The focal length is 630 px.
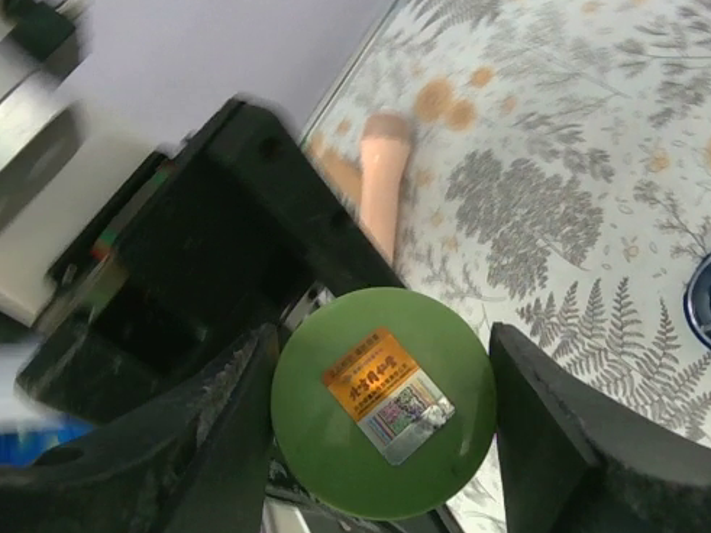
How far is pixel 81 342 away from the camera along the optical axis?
0.524ft

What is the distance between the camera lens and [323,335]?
137 millimetres

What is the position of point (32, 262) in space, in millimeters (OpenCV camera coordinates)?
(-85, -1, 170)

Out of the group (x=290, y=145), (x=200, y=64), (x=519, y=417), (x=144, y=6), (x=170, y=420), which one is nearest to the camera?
(x=170, y=420)

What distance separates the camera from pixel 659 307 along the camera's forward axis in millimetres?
412

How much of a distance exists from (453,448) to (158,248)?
10.0 cm

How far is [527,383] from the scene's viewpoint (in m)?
0.105

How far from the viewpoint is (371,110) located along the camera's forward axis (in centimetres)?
65.0

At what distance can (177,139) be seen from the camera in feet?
2.420

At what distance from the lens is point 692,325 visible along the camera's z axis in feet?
1.250

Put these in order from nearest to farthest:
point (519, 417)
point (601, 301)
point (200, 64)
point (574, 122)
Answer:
1. point (519, 417)
2. point (601, 301)
3. point (574, 122)
4. point (200, 64)

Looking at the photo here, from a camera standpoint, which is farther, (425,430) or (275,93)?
(275,93)

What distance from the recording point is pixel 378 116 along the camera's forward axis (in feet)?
1.908

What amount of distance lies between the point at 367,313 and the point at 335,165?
0.546 m

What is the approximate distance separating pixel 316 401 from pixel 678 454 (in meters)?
0.078

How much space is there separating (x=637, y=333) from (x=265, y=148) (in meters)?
0.331

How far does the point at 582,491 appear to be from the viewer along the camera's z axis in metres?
0.075

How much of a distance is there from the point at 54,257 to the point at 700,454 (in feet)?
0.527

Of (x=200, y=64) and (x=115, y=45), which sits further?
(x=200, y=64)

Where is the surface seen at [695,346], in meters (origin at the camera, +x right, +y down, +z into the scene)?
(0.219, 0.052, 0.392)

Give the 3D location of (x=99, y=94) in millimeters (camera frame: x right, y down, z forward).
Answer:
(-266, -179, 662)

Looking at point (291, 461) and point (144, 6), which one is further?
point (144, 6)

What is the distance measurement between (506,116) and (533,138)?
0.038 metres
